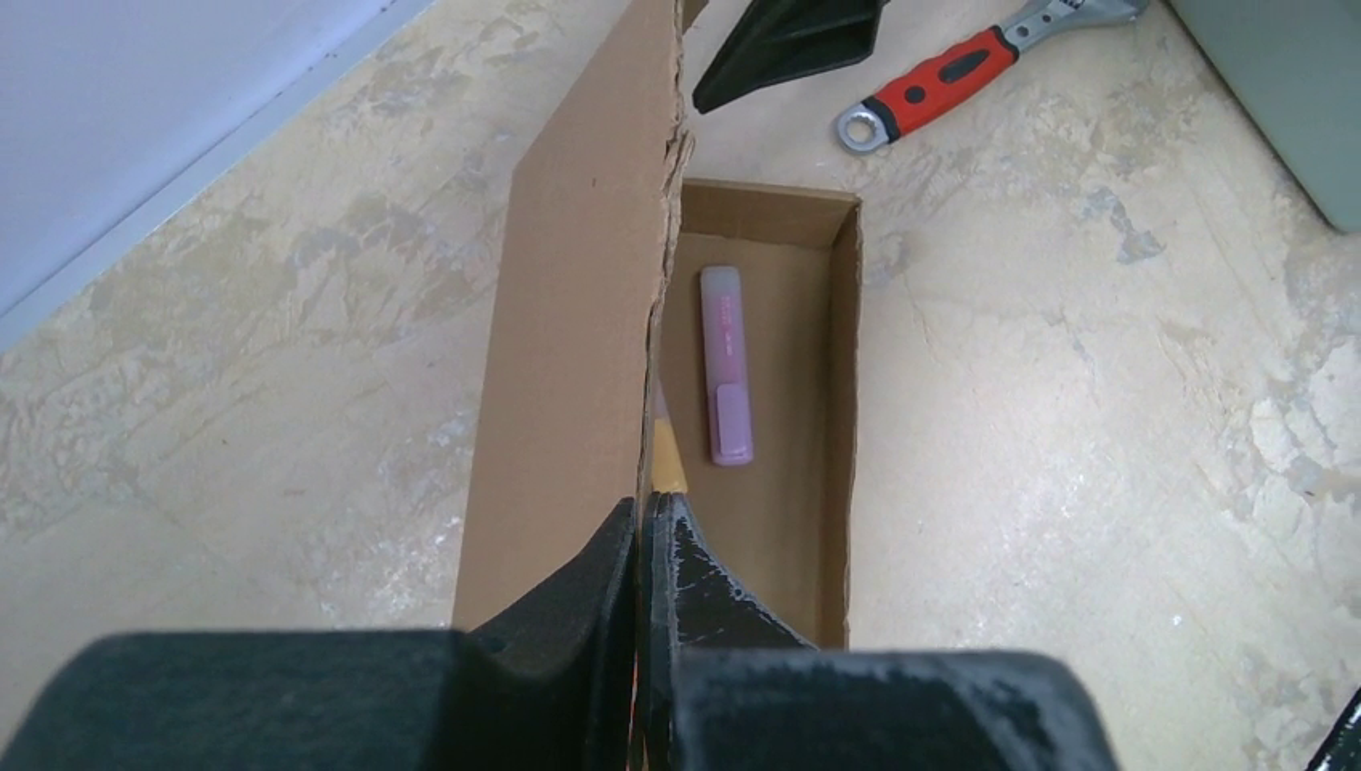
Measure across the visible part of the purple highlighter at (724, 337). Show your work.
Actual size ≈ 11.8 cm
Opposite edges: (719, 266), (733, 465)
Size in the image = sqrt((733 - 719)^2 + (465 - 266)^2) = 199 px
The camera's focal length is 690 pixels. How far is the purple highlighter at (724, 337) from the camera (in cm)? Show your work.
Distance = focal length * actual size / size in the image = 690 * 11.8 / 199 = 40.9 cm
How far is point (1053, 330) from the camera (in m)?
0.425
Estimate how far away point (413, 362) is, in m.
0.410
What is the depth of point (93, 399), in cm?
40.0
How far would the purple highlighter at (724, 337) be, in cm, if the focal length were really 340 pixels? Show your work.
Distance = focal length * actual size / size in the image = 340 * 11.8 / 199 = 20.2 cm
